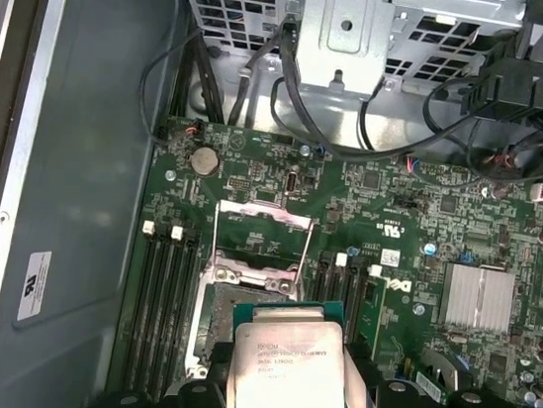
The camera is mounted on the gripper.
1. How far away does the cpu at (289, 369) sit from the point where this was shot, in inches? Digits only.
6.0
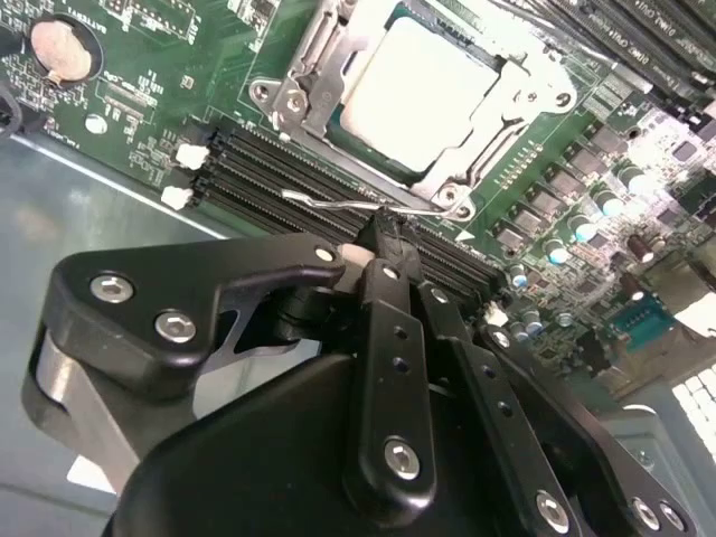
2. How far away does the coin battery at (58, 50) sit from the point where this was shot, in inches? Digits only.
6.0
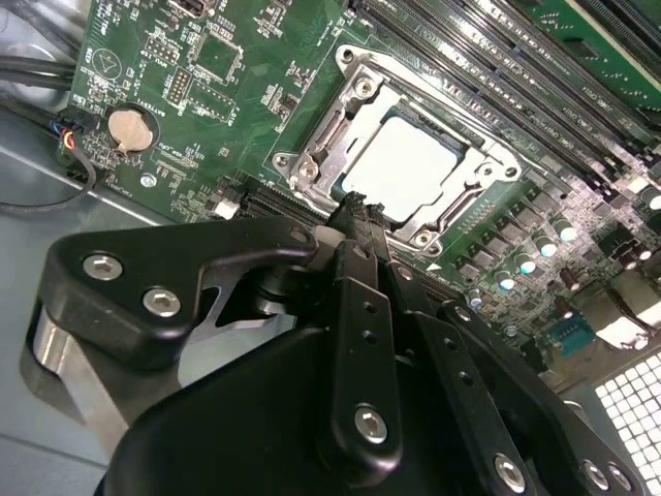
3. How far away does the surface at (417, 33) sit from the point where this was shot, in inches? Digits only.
6.3
